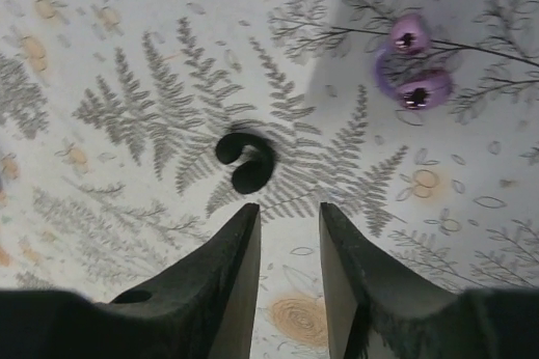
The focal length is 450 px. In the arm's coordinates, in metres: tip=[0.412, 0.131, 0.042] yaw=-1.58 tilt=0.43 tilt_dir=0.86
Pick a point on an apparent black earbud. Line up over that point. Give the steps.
Apparent black earbud: at (262, 164)
Spot straight below the gripper: (322, 149)
Error right in the image ≈ -0.024 m
Error up in the image ≈ -0.009 m
Image right, in the arm's axes = (cos(yaw), sin(yaw)) = (cos(-1.58), sin(-1.58)) = (-0.009, -1.000)
Image up, in the arm's axes = (-sin(yaw), cos(yaw)) = (1.000, -0.009)
Move = error right × image right + error up × image up = -0.024 × (-0.009, -1.000) + (-0.009) × (1.000, -0.009) = (-0.009, 0.024) m
New position = tip + move = (0.412, 0.131) + (-0.009, 0.024) = (0.403, 0.155) m
Length of the move = √((-0.009)² + 0.024²) = 0.026 m
Lined up already (within 0.02 m)? 0.026 ≥ 0.02, so no
